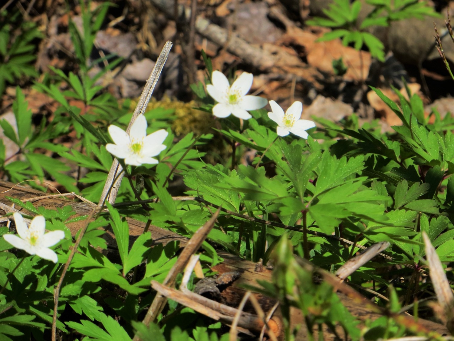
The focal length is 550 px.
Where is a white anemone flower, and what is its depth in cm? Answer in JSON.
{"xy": [136, 143], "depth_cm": 29.4}
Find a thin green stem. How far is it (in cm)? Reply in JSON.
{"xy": [305, 236], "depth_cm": 30.4}
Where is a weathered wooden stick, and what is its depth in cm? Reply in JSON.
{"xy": [139, 111], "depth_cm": 36.5}
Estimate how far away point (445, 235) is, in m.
0.34
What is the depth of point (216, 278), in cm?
31.1
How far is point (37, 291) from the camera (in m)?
0.31
